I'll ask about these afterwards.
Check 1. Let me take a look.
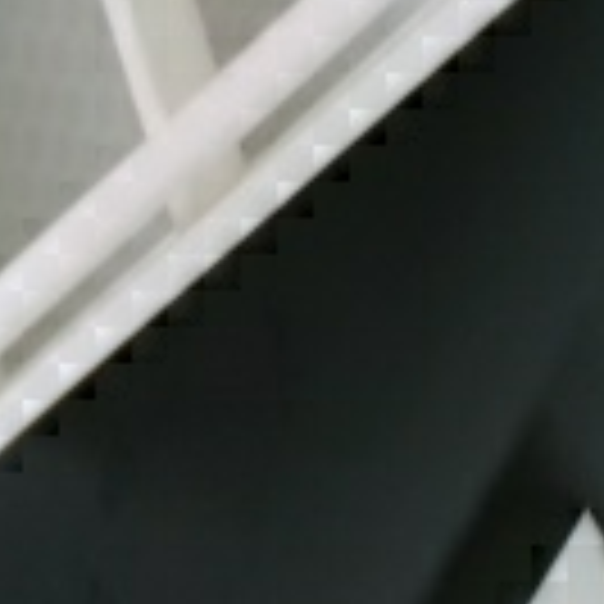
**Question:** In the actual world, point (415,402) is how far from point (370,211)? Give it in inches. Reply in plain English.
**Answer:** The distance is about 1.1 inches.

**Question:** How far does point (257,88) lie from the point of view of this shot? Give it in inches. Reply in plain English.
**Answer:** Its depth is about 4.2 inches.

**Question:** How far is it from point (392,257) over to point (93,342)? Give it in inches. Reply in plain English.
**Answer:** About 2.9 inches, straight-line.

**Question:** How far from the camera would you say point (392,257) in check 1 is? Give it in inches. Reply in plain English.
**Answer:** Maybe 6.4 inches.

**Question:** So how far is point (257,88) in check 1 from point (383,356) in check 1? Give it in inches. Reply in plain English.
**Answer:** Estimated: 2.7 inches.

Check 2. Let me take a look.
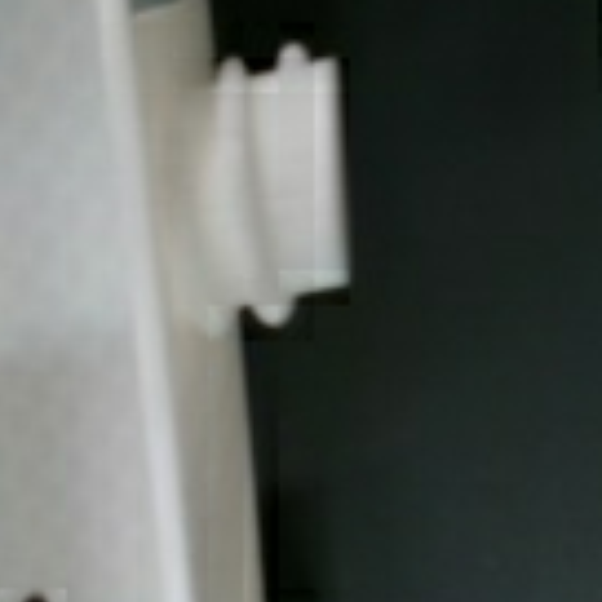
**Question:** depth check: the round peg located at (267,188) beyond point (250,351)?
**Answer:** No.

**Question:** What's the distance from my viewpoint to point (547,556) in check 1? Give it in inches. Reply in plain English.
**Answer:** Depth: 6.6 inches.

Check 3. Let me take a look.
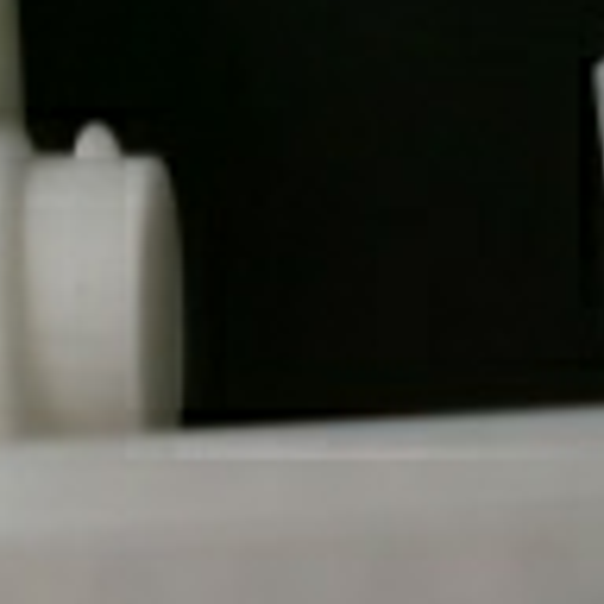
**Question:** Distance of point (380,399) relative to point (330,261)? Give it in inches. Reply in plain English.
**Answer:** Best guess: 0.5 inches.

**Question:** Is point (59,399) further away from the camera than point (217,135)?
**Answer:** No.

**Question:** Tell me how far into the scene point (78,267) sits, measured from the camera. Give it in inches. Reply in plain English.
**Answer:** 4.3 inches.

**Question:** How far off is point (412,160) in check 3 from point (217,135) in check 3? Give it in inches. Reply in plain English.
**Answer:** I get 1.1 inches.

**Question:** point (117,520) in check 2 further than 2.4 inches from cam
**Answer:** Yes.

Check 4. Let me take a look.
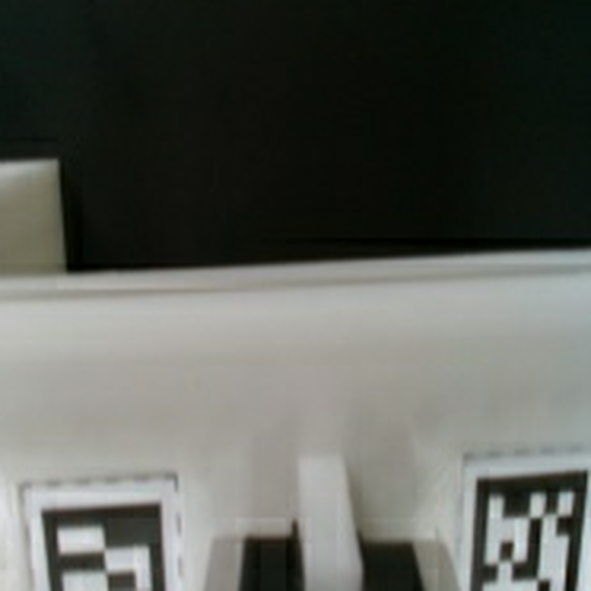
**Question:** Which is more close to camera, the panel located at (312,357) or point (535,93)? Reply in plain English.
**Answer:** The panel located at (312,357), I think.

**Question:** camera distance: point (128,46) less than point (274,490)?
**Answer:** No.

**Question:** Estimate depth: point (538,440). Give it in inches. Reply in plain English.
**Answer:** Looks like 4.5 inches.

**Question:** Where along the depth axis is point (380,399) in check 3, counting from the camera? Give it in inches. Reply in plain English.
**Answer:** The camera is 5.6 inches from point (380,399) in check 3.

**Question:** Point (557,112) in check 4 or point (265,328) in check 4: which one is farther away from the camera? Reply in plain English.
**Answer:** I'd go with point (557,112) in check 4.

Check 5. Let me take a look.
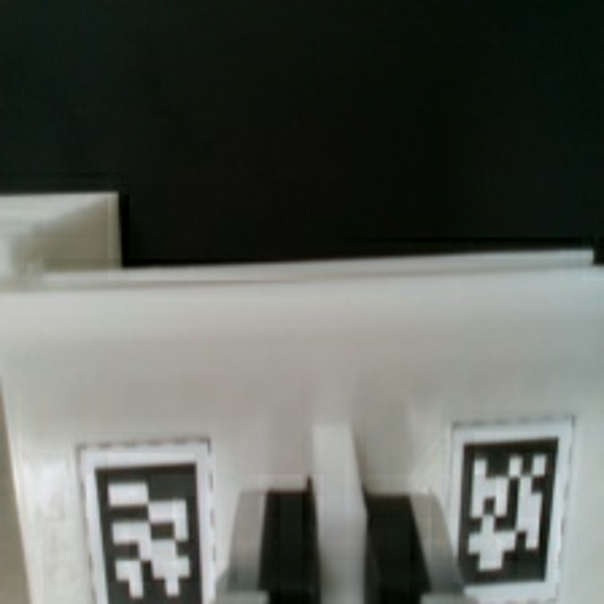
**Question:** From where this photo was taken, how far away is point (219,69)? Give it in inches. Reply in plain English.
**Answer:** Depth: 5.3 inches.

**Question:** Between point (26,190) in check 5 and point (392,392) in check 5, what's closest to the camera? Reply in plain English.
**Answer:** That's point (392,392) in check 5.

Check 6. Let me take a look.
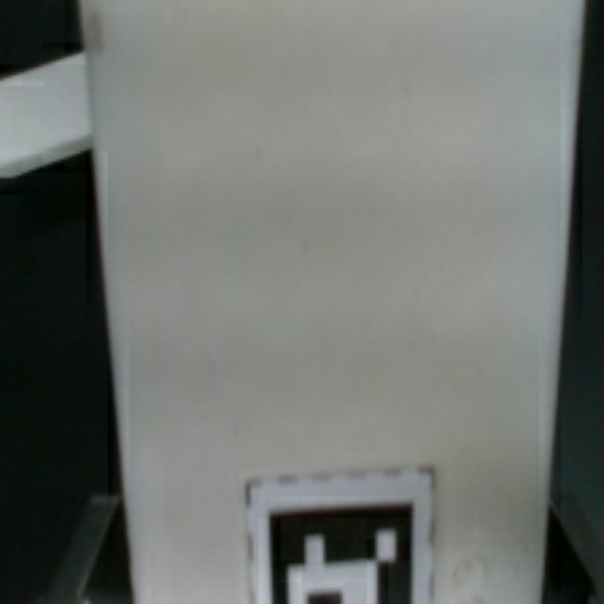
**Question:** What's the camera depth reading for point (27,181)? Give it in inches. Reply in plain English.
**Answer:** Somewhere near 8.5 inches.

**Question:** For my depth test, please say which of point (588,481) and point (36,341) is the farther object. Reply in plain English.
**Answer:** Point (588,481) is more distant.

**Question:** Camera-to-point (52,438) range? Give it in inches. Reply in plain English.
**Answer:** I'd say 9.0 inches.

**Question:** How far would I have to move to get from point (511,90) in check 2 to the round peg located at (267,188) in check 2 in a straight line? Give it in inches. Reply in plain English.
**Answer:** I'd say 2.1 inches.

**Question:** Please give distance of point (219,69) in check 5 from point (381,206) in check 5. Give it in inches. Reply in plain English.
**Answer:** It's about 2.3 inches.

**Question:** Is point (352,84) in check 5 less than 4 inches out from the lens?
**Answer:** No.

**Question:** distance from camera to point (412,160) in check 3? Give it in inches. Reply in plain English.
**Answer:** That's 5.4 inches.

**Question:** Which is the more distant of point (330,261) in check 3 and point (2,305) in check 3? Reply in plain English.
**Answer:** Point (330,261) in check 3.

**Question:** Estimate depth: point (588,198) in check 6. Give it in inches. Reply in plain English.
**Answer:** That's 9.8 inches.

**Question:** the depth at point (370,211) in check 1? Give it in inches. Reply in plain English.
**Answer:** The depth is 6.4 inches.

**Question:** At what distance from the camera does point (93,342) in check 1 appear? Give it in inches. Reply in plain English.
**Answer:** Its depth is about 4.4 inches.

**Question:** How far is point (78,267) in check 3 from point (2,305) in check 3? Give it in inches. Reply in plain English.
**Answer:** It comes to 0.3 inches.

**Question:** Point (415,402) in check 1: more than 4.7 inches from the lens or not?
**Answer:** Yes.

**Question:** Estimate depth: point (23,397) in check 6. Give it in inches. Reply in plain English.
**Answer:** It's roughly 8.9 inches from the lens.

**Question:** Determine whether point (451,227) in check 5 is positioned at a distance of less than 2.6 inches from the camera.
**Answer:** No.

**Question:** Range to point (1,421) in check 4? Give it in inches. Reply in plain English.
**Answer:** Roughly 4.2 inches.

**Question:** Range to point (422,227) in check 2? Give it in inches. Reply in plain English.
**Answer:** It's 5.3 inches away.

